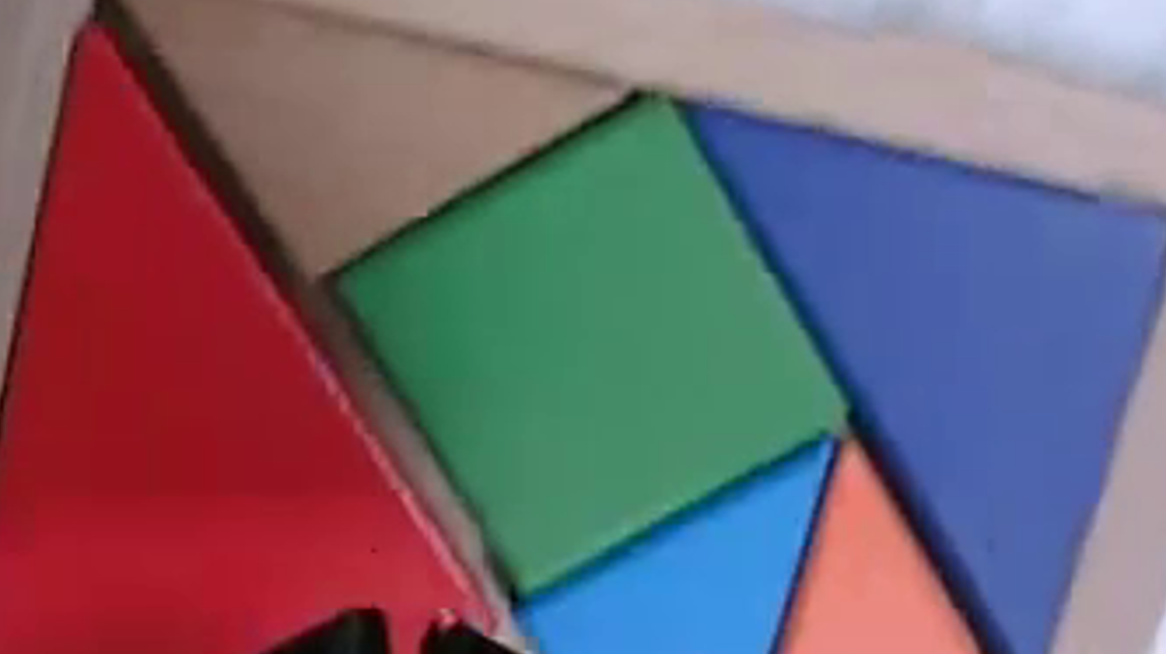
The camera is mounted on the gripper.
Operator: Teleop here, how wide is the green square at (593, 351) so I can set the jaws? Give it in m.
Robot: 0.033 metres
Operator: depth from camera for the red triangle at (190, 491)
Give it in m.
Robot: 0.146 metres
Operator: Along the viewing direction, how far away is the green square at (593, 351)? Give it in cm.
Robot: 14.1 centimetres
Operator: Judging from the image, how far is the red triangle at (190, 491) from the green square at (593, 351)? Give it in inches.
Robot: 1.5 inches
